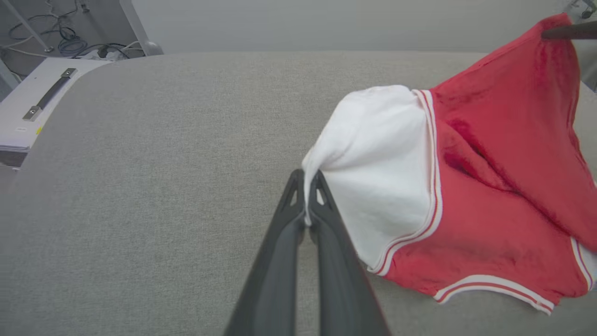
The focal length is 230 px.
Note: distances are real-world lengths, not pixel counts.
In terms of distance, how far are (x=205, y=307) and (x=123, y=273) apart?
87mm

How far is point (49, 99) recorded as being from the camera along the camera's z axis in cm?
56.9

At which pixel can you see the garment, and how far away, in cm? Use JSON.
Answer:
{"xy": [494, 196], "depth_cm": 24.4}

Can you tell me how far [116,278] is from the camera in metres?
0.211

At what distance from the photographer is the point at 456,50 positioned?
0.686 meters

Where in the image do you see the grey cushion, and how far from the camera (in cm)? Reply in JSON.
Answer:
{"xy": [139, 187], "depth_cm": 25.5}

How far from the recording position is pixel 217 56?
0.397 metres

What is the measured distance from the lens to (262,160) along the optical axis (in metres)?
0.281

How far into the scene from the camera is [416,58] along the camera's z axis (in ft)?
1.470

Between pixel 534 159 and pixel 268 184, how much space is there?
322 millimetres

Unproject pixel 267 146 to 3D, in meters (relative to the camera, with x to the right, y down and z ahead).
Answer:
(-0.039, -0.018, 0.292)

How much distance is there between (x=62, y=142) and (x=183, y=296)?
0.884ft

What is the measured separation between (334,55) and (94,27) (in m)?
1.299

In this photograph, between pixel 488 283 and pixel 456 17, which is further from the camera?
pixel 456 17

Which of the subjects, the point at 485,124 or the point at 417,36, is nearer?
the point at 485,124

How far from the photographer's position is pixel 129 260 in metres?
0.218

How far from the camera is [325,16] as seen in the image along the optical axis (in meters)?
0.577

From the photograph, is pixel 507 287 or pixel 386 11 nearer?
pixel 507 287

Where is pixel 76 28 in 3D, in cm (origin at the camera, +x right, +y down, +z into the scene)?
(-106.8, -63.7, 103.8)
